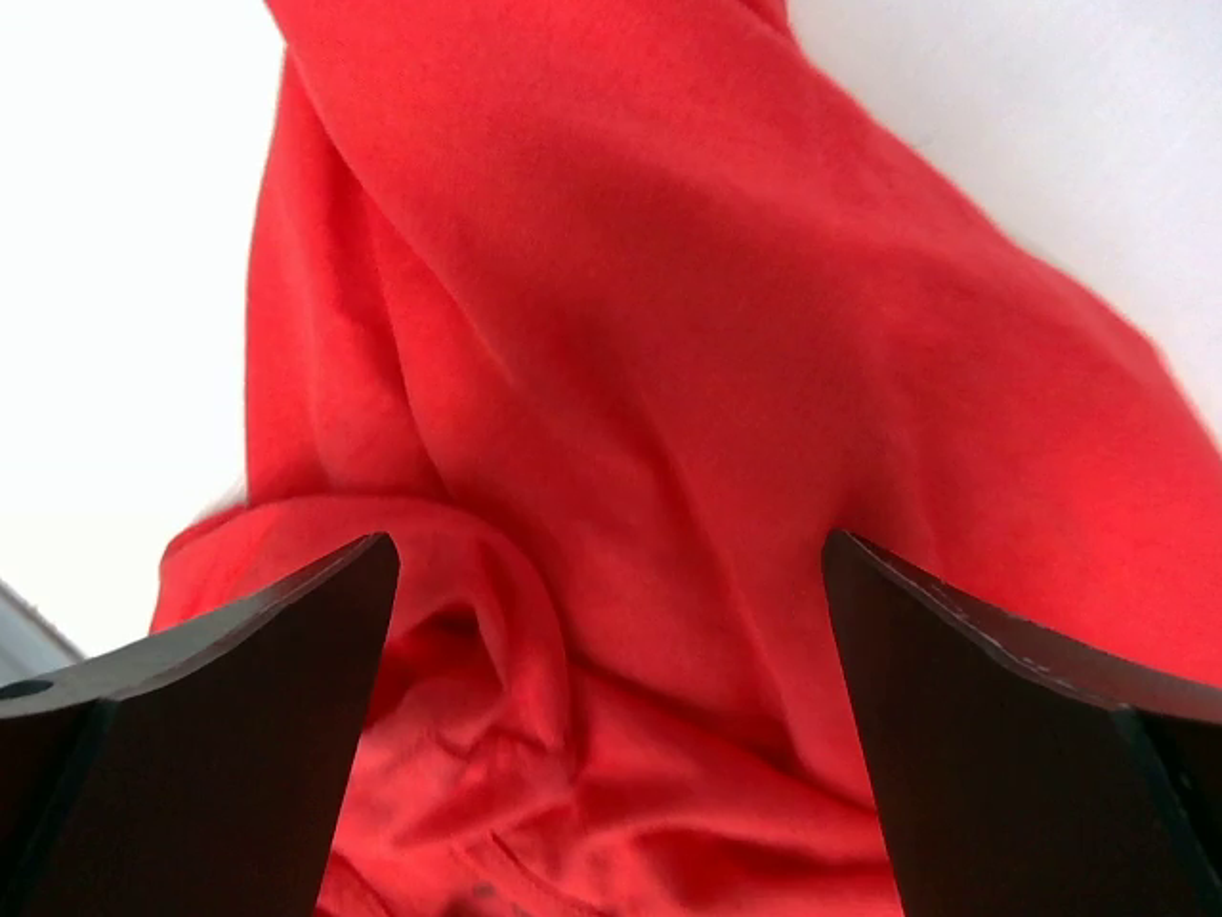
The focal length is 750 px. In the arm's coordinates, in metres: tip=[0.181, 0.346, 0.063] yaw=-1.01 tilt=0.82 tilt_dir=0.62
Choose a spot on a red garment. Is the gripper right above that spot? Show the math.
Red garment: pixel (617, 316)
Where the gripper would land: (611, 545)
Gap right in the picture ≈ 0.002 m
Gap up in the picture ≈ 0.048 m
Picture right, in the arm's axes = (cos(yaw), sin(yaw)) = (cos(-1.01), sin(-1.01)) = (0.532, -0.847)
Picture up, in the arm's axes = (-sin(yaw), cos(yaw)) = (0.847, 0.532)
Move = gap right * picture right + gap up * picture up = 0.002 * (0.532, -0.847) + 0.048 * (0.847, 0.532) = (0.042, 0.024) m
Goal = tip + move = (0.181, 0.346) + (0.042, 0.024) = (0.223, 0.370) m
Length of the move = sqrt(0.042^2 + 0.024^2) = 0.048 m
Lined up (within 0.02 m)? 0.048 >= 0.02, so no
